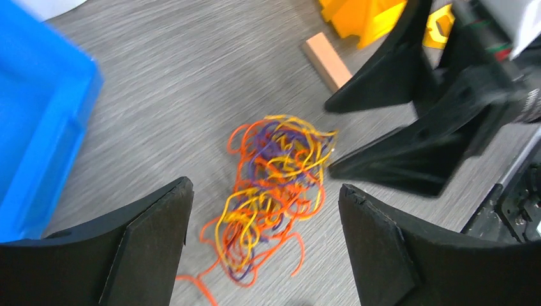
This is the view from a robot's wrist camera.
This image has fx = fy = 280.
Which image direction, right or left, takes a centred tool away from the blue bin at <51, 81>?
right
Judged from the camera's view, is the sentence 'the small wooden block at <321, 54> is not on the gripper's left' false or true?
true
